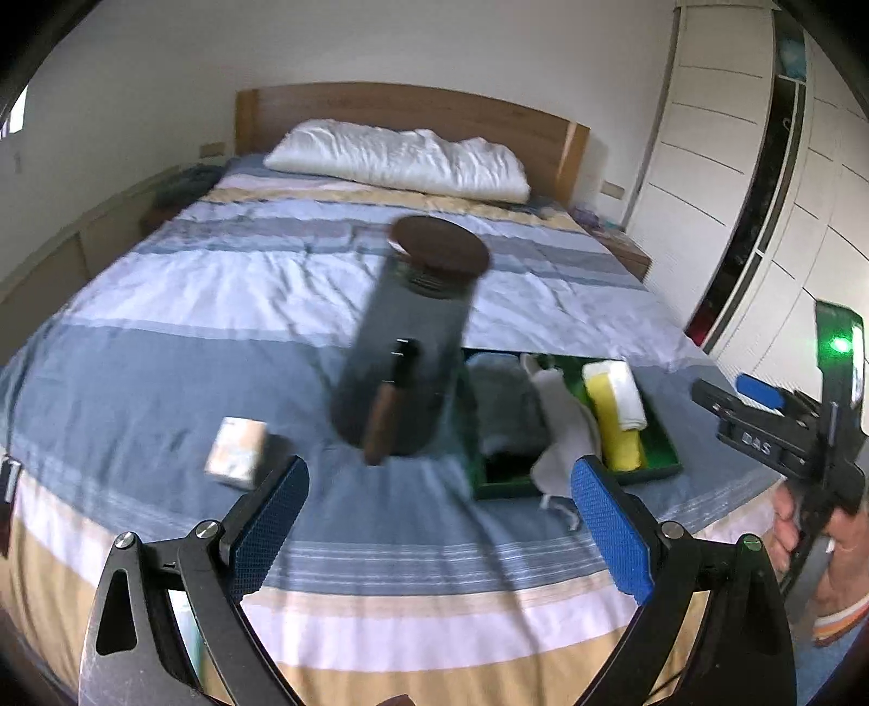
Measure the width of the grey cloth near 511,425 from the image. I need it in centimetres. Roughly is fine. Around 8 centimetres
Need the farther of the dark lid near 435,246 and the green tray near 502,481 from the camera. The green tray
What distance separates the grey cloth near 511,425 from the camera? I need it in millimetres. Around 363 millimetres
